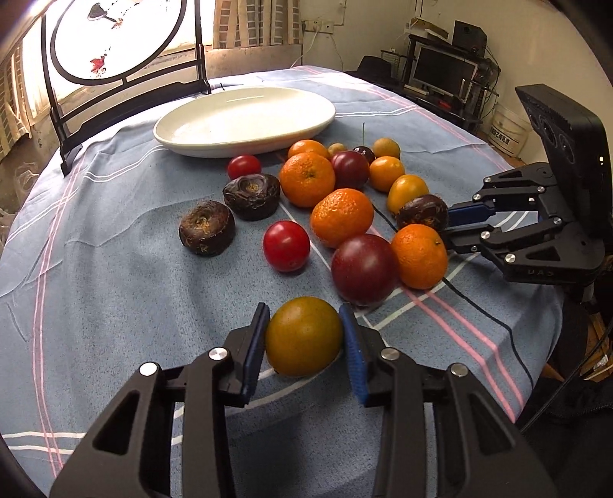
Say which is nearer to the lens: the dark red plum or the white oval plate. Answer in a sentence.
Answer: Of the white oval plate and the dark red plum, the one nearer the lens is the dark red plum.
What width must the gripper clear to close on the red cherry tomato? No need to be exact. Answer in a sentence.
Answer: The real-world width of the red cherry tomato is close to 3 centimeters.
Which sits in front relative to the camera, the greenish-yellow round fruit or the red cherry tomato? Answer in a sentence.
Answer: Comparing how far the greenish-yellow round fruit and the red cherry tomato are from the camera, the nearer is the greenish-yellow round fruit.
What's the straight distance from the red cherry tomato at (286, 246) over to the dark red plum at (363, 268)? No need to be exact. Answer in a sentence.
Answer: In the real scene, the red cherry tomato and the dark red plum are separated by 5 centimeters, point to point.
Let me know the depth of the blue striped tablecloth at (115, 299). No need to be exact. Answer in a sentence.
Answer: The z-distance from the camera to the blue striped tablecloth is 13 centimeters.
